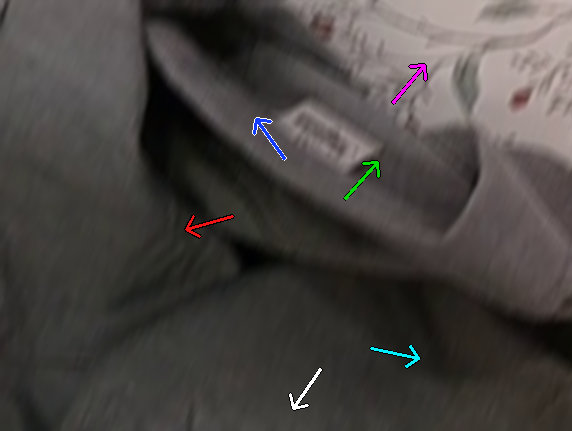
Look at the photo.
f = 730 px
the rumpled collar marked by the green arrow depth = 22.0 centimetres
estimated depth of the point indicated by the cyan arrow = 23.7 centimetres
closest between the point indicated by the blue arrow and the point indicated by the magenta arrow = the point indicated by the blue arrow
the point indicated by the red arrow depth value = 23.5 centimetres
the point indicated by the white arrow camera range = 22.0 centimetres
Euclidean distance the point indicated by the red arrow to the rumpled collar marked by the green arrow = 6.5 centimetres
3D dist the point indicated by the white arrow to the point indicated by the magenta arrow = 15.9 centimetres
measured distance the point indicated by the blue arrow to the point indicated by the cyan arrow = 9.4 centimetres
